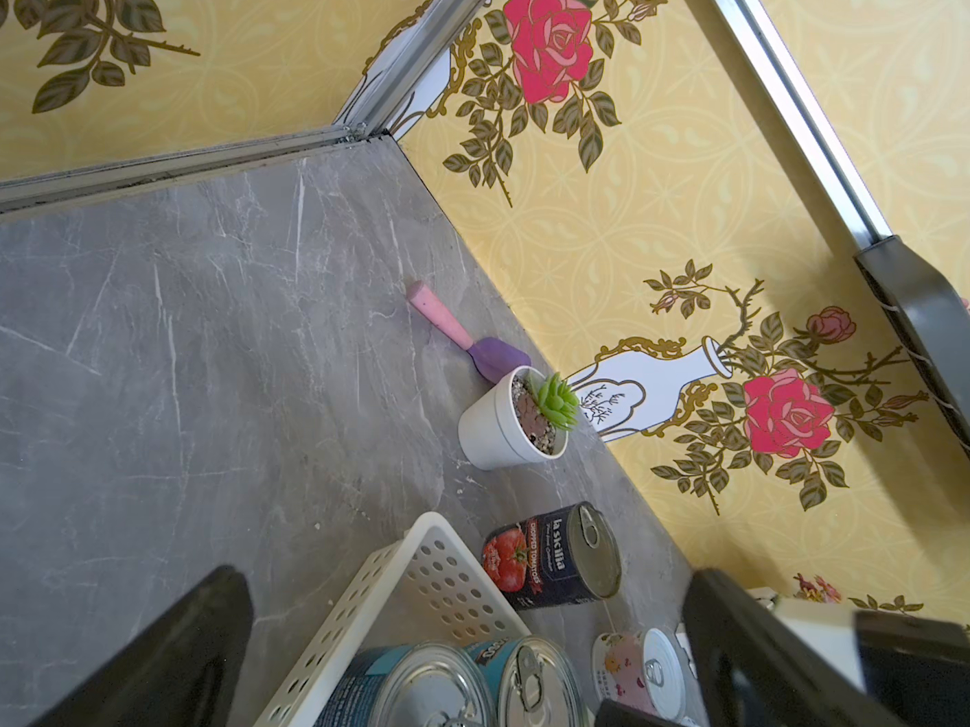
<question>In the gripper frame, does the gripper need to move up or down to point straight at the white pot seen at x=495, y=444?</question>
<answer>Down</answer>
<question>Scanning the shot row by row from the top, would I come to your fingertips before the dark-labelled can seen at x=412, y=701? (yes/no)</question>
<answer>Yes</answer>
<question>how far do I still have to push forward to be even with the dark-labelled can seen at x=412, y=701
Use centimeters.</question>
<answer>6.6 centimeters</answer>
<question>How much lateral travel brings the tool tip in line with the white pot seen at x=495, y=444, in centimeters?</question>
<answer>Right: 3.6 centimeters</answer>
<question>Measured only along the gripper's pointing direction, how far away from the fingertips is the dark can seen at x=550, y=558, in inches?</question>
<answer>8.1 inches</answer>
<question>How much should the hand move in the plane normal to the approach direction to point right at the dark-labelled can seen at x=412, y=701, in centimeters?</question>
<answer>Left: 2.4 centimeters; down: 17.3 centimeters</answer>
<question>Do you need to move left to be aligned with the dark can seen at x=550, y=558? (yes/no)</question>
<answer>No</answer>
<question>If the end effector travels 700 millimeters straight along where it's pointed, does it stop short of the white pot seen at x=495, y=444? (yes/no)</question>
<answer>No</answer>
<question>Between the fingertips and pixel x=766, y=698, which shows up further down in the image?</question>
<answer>Pixel x=766, y=698</answer>
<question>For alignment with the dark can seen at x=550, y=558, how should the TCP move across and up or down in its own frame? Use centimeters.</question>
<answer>Right: 7.7 centimeters; down: 24.9 centimeters</answer>
